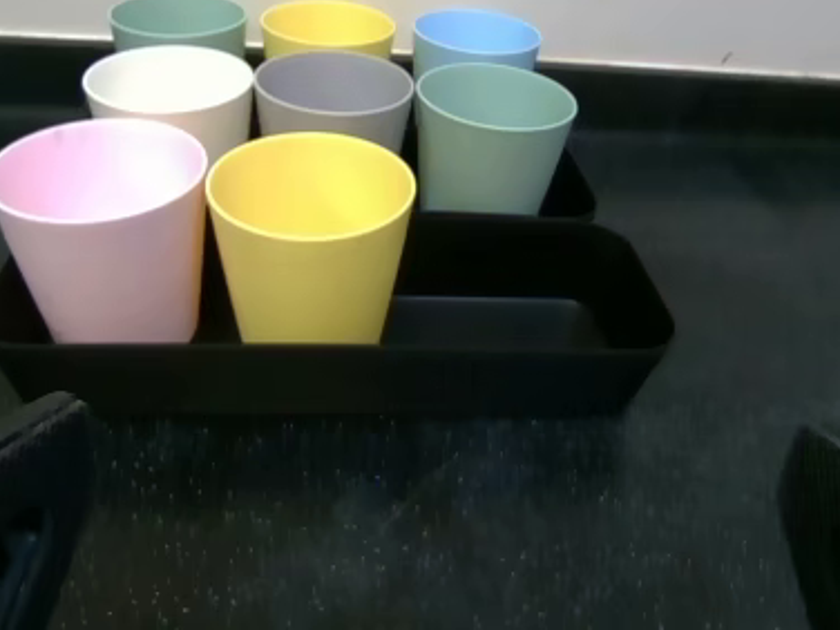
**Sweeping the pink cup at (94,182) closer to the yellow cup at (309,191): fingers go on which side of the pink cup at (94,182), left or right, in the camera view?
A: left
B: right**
A

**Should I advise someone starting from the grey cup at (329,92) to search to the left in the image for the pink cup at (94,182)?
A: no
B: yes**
B

